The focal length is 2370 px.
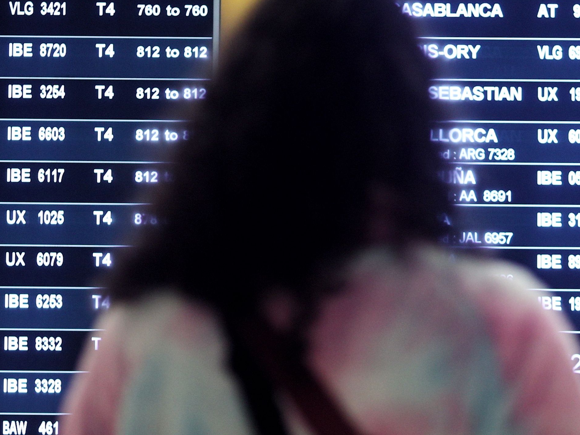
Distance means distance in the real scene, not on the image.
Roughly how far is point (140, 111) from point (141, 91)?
0.16 feet

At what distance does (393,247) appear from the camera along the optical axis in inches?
95.0

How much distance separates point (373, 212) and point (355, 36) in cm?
19

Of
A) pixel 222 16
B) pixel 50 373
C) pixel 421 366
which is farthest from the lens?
pixel 222 16

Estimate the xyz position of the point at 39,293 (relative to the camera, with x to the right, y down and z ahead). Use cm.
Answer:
(-57, 17, 537)

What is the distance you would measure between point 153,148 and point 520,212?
2.77ft

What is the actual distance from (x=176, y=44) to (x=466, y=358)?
10.4 feet

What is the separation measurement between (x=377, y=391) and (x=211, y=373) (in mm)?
177

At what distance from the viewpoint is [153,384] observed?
244cm

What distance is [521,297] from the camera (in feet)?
7.70

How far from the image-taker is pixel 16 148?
5409 millimetres

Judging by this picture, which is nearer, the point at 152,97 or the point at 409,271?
the point at 409,271

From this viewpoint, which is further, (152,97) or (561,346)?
(152,97)

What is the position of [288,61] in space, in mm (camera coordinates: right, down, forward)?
(-2, -163, 2467)

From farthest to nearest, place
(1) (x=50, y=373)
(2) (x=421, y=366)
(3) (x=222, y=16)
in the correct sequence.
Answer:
(3) (x=222, y=16)
(1) (x=50, y=373)
(2) (x=421, y=366)

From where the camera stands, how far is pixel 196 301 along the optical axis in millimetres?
2446

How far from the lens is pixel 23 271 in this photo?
5.38 m

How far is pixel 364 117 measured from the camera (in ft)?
7.99

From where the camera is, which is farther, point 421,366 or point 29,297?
point 29,297

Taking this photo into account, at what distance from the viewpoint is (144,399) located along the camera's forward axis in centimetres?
245

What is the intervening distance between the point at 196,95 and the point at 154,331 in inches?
116

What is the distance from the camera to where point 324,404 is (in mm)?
2289

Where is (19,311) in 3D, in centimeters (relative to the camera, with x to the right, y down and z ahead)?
(-61, 21, 536)
